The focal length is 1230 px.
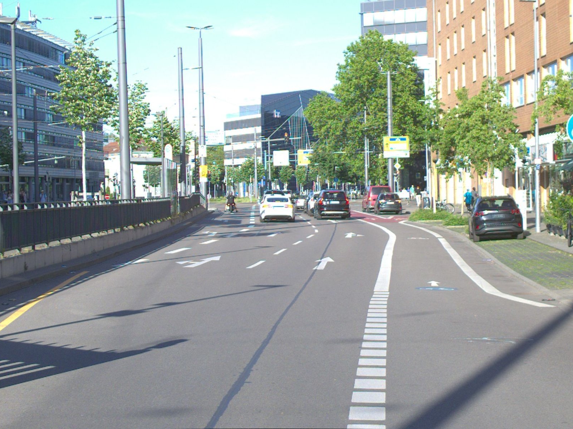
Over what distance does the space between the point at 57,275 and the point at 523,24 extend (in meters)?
55.6

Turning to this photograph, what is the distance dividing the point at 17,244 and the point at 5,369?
462 inches

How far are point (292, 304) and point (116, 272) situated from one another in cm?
847

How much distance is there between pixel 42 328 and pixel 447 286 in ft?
32.4

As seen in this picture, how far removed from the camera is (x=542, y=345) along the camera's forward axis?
1311cm

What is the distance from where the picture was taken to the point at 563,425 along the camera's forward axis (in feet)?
27.9

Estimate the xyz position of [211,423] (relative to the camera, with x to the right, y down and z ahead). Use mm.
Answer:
(-515, 1432, 8466)

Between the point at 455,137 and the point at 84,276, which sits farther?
the point at 455,137

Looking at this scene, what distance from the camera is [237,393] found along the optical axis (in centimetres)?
971

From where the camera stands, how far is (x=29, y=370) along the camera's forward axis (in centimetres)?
1091

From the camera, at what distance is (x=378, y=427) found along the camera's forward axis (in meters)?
8.29

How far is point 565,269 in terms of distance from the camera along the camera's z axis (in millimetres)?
27353

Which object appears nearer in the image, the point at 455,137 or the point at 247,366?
the point at 247,366

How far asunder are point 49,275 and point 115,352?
10910 millimetres

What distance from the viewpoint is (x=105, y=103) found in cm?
3523

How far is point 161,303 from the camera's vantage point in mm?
18101

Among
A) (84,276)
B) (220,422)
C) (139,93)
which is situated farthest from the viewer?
(139,93)

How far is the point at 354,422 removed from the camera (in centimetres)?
845

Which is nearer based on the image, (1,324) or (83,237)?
(1,324)

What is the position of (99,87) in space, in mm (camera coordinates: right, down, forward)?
(-5529, -3738, 36160)

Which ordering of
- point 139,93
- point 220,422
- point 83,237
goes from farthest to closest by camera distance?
point 139,93
point 83,237
point 220,422

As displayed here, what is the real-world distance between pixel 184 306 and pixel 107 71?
19201 mm

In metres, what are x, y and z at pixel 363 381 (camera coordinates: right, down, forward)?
(0.66, 1.41, 10.42)
